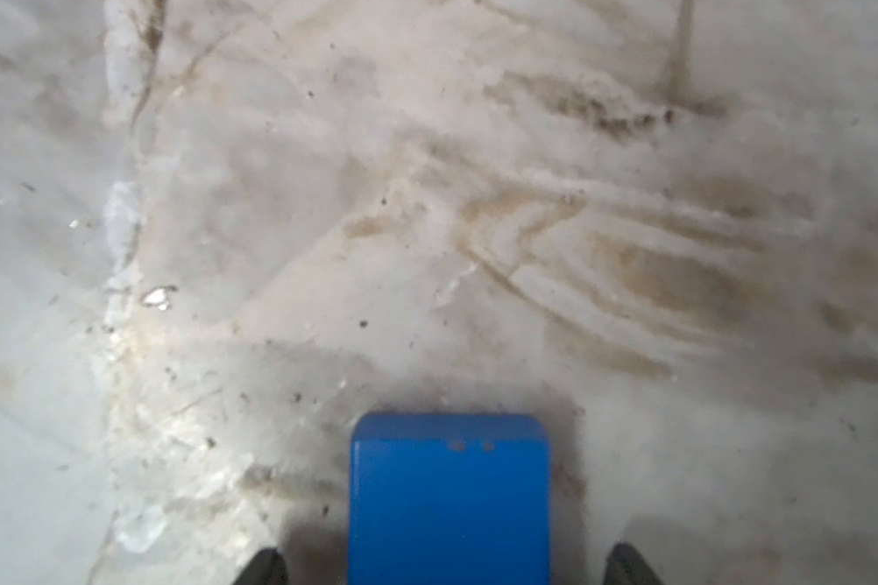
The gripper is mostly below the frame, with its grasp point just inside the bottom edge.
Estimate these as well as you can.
- How should I move — left/right, up/down — so the gripper aims at the small blue wooden cube at (445, 475)?
- Right: 0.001 meters, then up: 0.019 meters
- What is the distance between the camera and the small blue wooden cube at (445, 475)?
- 0.087 meters
